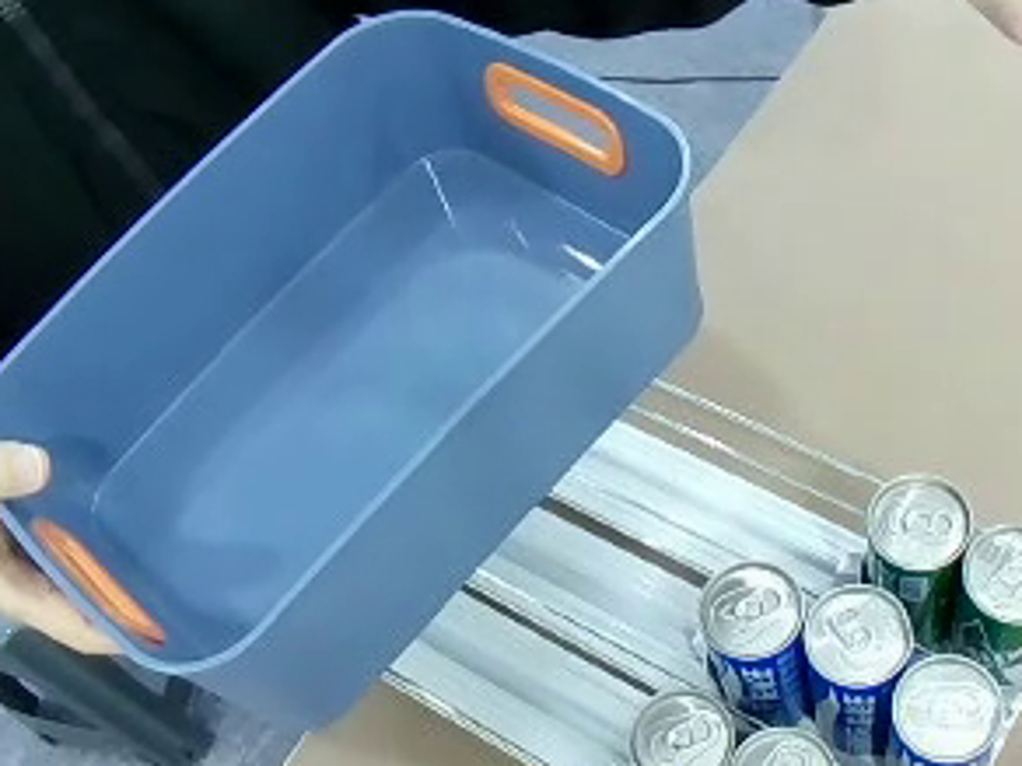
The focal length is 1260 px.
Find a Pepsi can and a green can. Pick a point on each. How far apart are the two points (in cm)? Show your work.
Pepsi can: at (747, 610), depth ≈ 60.2 cm
Green can: at (1013, 564), depth ≈ 58.3 cm
Offset across the image ≈ 12.9 cm
Depth offset = 60.2 - 58.3 = 1.9 cm
Straight-line distance = √(offset across the image² + depth offset²) = √(12.9² + 1.9²) = 13.0 cm
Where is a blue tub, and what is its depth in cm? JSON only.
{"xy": [397, 302], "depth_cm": 57.4}
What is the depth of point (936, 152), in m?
0.851
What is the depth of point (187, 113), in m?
0.626
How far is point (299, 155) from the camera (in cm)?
53.0
